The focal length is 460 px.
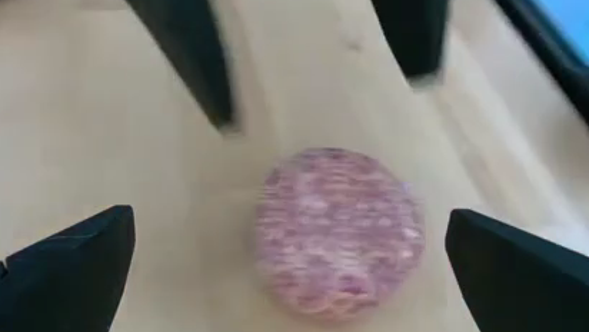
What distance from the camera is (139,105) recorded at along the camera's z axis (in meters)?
0.23

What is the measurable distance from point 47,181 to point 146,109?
5.9 centimetres

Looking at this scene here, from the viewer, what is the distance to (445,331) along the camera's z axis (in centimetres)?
20.2

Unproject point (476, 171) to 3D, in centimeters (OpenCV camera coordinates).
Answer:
(9.4, 0.2, 25.3)

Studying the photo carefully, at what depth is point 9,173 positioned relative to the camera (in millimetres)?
195

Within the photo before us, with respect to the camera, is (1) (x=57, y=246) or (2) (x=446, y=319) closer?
(1) (x=57, y=246)

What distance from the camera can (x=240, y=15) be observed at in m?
0.28

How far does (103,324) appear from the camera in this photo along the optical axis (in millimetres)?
89

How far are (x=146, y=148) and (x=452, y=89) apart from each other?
181mm

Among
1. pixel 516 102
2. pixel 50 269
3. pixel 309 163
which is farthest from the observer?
pixel 516 102

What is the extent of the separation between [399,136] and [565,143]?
100mm

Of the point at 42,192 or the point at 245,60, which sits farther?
the point at 245,60

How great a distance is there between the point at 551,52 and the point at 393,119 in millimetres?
136

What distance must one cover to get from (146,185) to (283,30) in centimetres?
13.4

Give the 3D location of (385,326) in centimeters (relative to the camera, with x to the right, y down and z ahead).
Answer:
(3.6, 6.6, 19.7)

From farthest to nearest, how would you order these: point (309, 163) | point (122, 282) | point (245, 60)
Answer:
point (245, 60)
point (309, 163)
point (122, 282)

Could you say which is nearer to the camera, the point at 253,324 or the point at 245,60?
the point at 253,324

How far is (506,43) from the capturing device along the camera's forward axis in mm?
320

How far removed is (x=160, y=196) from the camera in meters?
0.20

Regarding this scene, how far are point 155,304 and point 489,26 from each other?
28.1 cm

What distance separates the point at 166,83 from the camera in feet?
0.79

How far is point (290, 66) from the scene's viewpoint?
26.7cm

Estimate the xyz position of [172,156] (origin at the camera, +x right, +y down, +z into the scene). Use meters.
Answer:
(-0.059, -0.005, 0.218)
